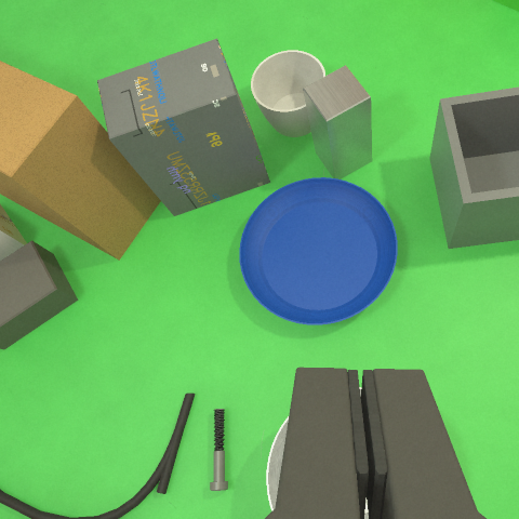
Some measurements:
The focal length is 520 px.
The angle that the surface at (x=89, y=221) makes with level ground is 90°.
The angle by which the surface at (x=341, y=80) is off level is 0°.
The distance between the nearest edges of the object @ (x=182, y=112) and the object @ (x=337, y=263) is 2.0 centimeters.
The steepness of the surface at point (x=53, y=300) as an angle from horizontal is 90°.
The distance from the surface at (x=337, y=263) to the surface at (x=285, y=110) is 12.7 centimeters.
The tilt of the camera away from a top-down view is 25°.
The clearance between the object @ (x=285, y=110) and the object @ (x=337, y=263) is 4.8 centimeters.
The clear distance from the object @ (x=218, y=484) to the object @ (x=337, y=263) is 7.6 centimeters.
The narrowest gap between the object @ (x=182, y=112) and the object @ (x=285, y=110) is 1.1 centimeters.
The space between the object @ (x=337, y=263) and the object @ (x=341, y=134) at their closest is 0.7 centimeters.
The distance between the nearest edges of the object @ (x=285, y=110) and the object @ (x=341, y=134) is 1.3 centimeters.
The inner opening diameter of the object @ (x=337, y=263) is 11.8 centimeters.
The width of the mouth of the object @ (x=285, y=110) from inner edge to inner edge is 5.8 centimeters.
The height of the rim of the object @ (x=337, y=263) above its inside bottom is 1.4 centimeters.
